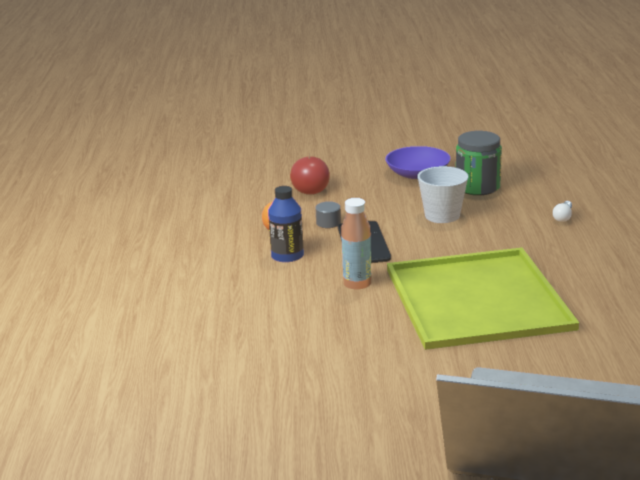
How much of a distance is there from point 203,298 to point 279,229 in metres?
0.180

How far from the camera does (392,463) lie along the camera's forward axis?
1.302 meters

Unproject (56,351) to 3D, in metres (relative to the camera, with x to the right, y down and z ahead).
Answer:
(-0.394, 0.167, 1.570)

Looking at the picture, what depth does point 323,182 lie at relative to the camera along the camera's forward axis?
6.620 ft

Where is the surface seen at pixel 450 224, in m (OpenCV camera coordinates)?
(0.237, -0.028, 1.902)

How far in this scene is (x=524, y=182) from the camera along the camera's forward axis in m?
2.057

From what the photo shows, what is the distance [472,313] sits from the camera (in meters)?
1.612

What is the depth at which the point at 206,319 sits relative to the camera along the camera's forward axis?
163.6cm

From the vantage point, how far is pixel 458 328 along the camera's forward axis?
157.5 centimetres

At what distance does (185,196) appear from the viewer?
6.776 ft

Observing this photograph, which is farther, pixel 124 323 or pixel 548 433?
pixel 124 323

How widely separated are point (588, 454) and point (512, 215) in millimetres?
808

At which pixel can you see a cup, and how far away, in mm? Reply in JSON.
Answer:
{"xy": [442, 193], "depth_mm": 1870}

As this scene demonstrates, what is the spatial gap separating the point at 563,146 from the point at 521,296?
0.662 meters

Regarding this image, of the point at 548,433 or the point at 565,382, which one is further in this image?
the point at 565,382

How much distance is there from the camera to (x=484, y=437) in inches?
47.05

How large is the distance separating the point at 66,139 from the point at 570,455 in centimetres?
154.8

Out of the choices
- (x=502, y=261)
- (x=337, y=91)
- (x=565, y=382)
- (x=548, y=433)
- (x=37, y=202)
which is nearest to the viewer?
(x=548, y=433)
